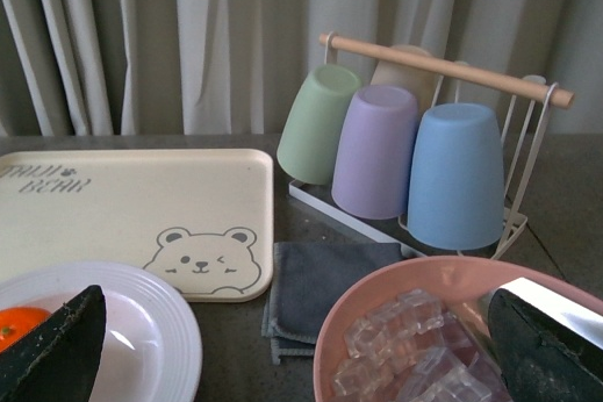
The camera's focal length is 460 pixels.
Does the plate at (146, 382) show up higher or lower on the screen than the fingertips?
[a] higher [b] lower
b
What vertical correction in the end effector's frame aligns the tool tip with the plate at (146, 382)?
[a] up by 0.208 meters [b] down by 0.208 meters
b
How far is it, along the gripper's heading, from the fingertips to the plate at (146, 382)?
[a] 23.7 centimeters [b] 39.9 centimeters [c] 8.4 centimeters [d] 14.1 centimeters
d
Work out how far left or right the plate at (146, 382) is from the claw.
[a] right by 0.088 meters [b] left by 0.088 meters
b
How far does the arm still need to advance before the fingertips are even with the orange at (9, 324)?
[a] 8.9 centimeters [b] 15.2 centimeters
b
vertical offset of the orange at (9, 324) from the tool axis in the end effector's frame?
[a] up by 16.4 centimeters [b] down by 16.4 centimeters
b
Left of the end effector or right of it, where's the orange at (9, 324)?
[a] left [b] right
a
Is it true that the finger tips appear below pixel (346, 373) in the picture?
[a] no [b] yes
a
